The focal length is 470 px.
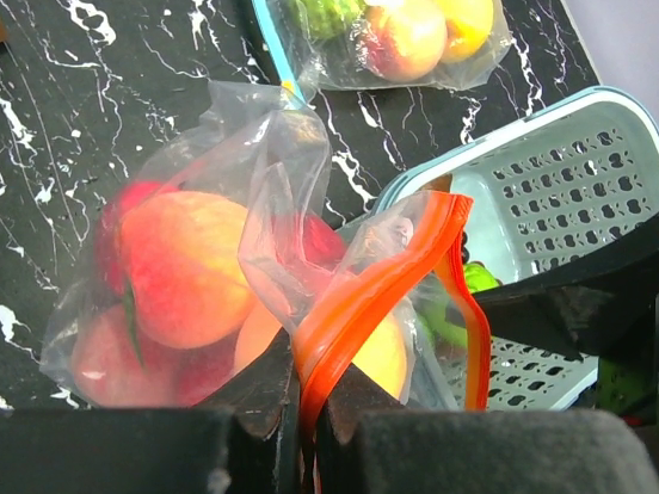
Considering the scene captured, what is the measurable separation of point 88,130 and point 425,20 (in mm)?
307

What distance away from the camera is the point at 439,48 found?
0.45 metres

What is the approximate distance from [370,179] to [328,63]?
118mm

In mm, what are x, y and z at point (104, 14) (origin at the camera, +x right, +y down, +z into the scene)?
(-189, -195, 391)

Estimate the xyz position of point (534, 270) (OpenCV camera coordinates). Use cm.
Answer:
(22.7, 2.6, 52.4)

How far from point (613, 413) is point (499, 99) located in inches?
17.41

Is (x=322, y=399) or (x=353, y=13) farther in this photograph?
(x=353, y=13)

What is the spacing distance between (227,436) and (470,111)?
1.831 ft

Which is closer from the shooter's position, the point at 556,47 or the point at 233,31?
the point at 233,31

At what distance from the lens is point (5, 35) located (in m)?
0.34

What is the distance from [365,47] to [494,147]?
16.6cm

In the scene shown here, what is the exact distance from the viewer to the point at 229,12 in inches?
17.18

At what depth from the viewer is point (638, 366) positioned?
196 millimetres

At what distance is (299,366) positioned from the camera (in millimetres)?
101

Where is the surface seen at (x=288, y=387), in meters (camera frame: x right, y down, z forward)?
(-0.008, 0.027, 0.088)

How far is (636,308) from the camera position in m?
0.20

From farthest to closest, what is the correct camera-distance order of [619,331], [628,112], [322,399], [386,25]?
[386,25]
[628,112]
[619,331]
[322,399]

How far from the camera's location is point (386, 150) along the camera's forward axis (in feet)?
1.61

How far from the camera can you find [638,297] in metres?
0.20

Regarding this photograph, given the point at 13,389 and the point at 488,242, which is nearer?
the point at 13,389

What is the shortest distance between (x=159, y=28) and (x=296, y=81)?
0.418 ft

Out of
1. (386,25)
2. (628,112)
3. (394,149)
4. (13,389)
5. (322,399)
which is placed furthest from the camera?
(394,149)

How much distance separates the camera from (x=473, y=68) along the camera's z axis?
0.47 meters
